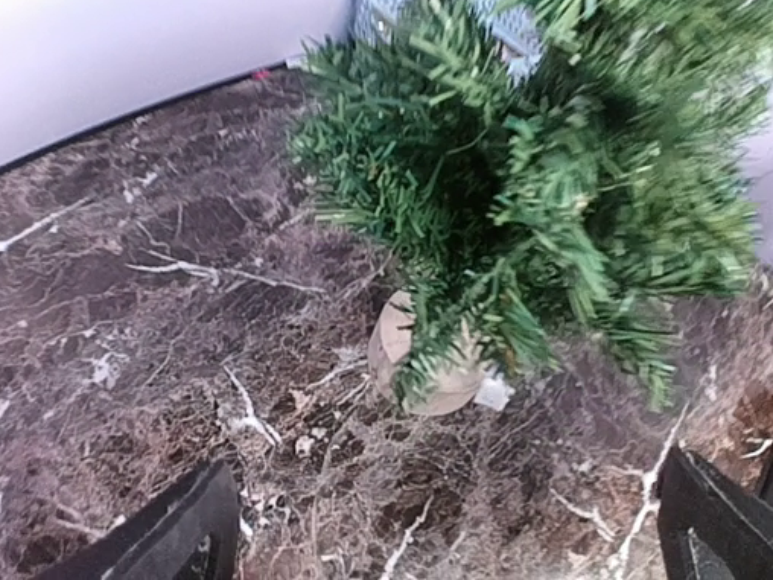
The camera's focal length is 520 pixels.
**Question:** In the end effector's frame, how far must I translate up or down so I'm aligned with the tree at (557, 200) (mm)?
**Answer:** up by 30

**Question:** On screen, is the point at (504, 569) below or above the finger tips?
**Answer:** below

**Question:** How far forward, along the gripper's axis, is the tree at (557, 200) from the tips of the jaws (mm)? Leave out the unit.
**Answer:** 78

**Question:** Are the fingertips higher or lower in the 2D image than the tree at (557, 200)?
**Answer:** lower

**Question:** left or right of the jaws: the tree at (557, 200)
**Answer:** right

